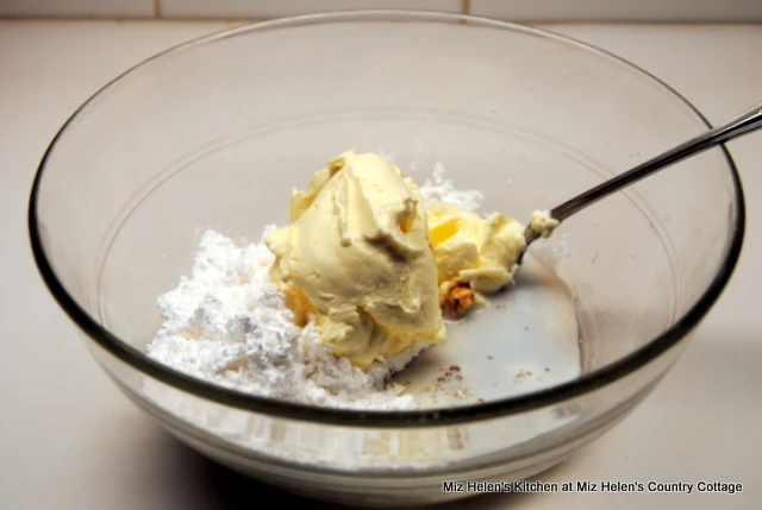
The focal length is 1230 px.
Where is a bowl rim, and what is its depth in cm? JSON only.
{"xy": [355, 414], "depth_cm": 33.5}
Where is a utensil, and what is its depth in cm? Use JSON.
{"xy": [653, 167], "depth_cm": 45.1}
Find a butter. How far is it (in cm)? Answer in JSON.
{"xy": [361, 260], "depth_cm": 41.8}
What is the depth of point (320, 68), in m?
0.528
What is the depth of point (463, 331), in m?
0.467
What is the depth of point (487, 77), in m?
0.528
